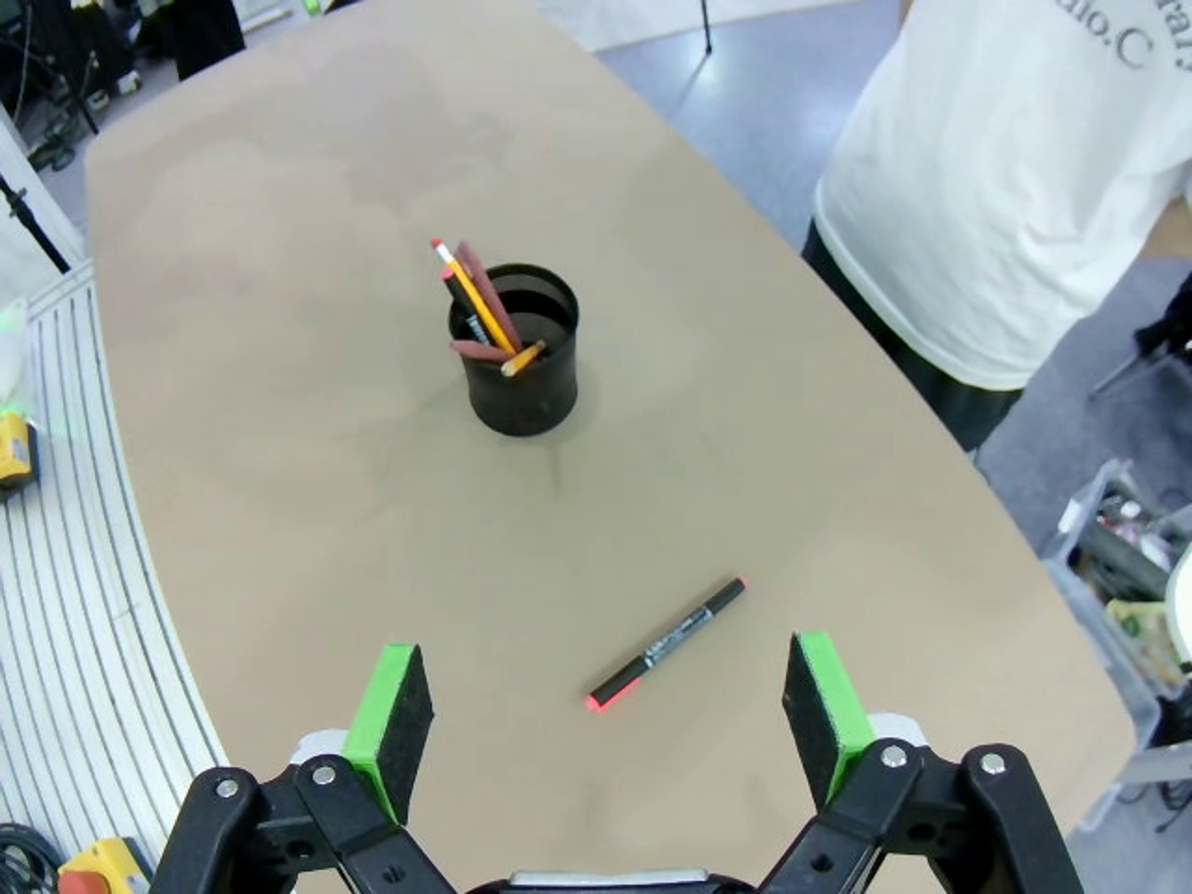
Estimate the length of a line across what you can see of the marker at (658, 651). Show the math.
True span ~ 13.4 cm
Edge pixels: (589, 709), (744, 581)
Span in the image = sqrt((744 - 589)**2 + (709 - 581)**2) = 201 px
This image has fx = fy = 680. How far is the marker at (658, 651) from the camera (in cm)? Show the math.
Distance = focal length * true span / span in the image = 680 * 13.4 / 201 = 45.3 cm
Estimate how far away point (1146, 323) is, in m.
1.794
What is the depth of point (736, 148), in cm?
197.4
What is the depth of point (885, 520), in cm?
47.5
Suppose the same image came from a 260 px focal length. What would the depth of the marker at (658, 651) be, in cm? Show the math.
Distance = focal length * true span / span in the image = 260 * 13.4 / 201 = 17.3 cm
